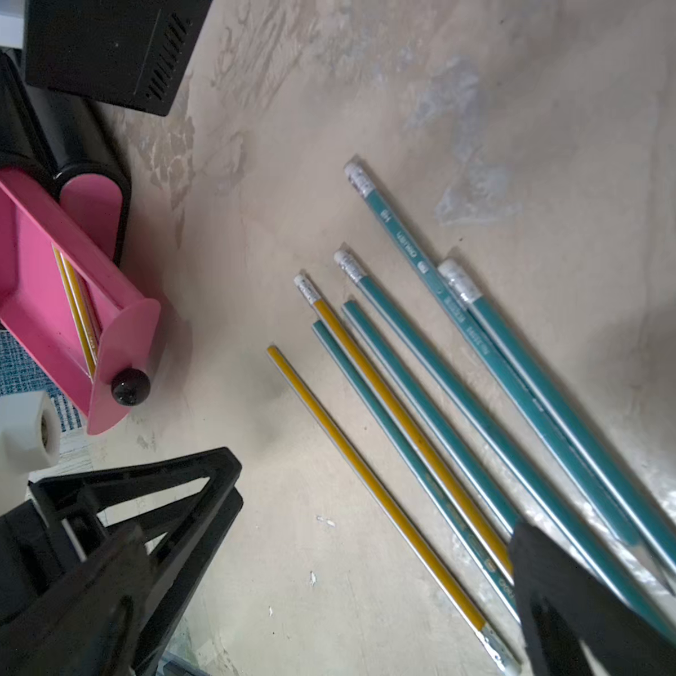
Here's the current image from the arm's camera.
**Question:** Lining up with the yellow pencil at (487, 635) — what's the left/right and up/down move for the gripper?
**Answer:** right by 6.8 cm, then down by 9.3 cm

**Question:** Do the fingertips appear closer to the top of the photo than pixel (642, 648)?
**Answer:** yes

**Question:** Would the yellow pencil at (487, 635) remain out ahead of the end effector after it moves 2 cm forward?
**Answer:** yes

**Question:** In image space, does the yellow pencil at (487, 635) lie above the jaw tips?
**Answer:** no

